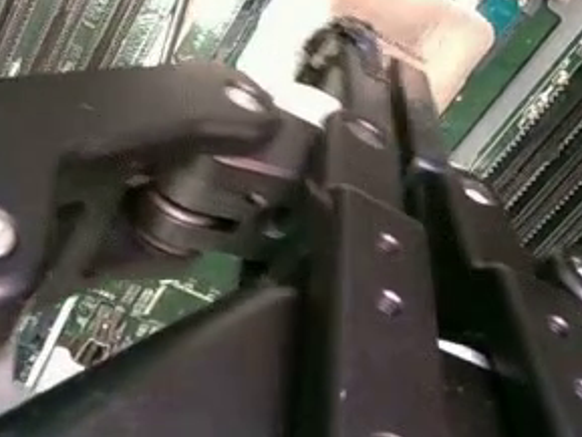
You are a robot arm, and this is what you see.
Q: What is the distance between the camera and the spot at pixel x=490, y=333? In cm, please.
A: 10 cm
Q: Please tell me the depth of the spot at pixel x=379, y=3 as seen from the camera. In cm, please.
A: 16 cm
Q: What's the depth to the spot at pixel x=172, y=5? In cm, please.
A: 17 cm
